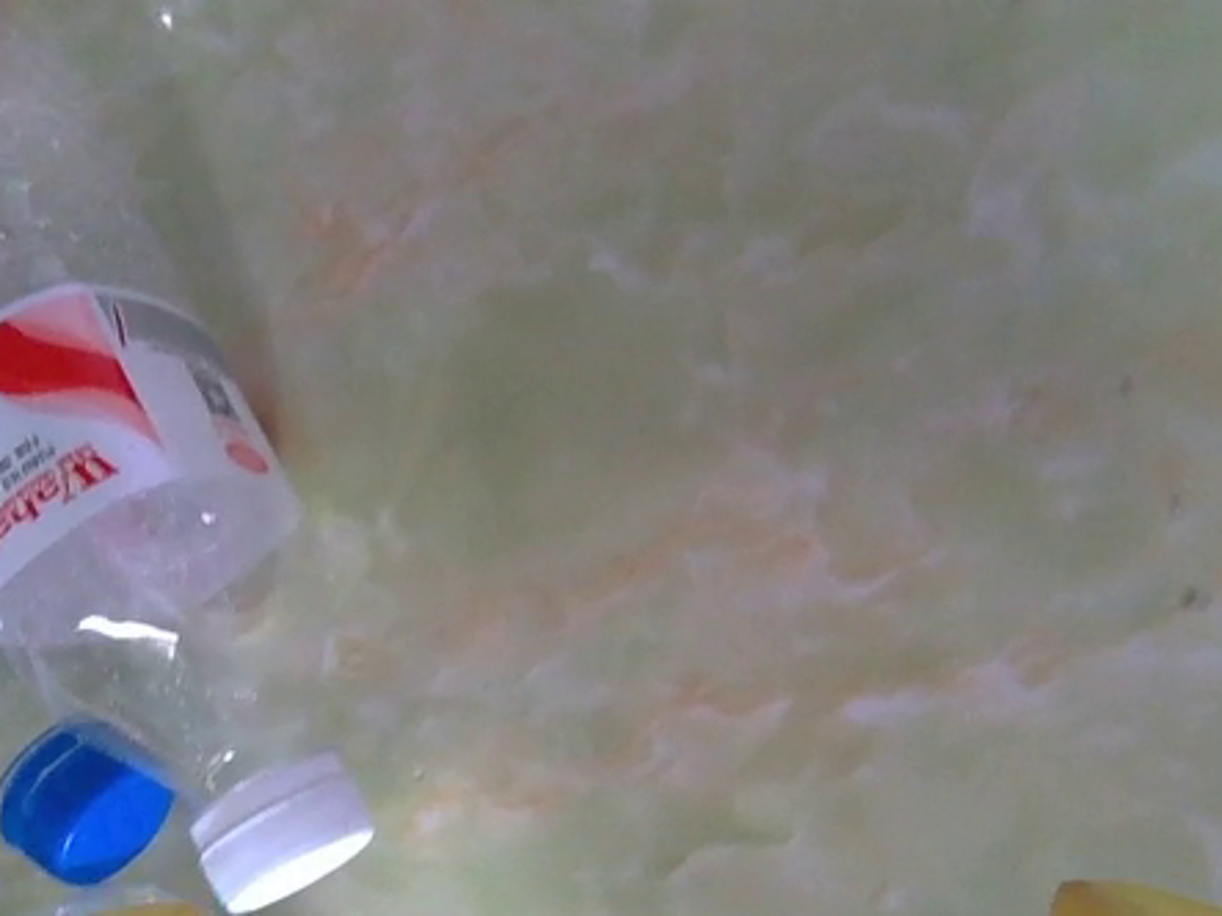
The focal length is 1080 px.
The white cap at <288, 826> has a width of 3.1 cm.
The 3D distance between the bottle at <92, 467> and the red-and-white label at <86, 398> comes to 1.4 cm.
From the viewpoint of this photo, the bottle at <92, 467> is 19.8 cm away.
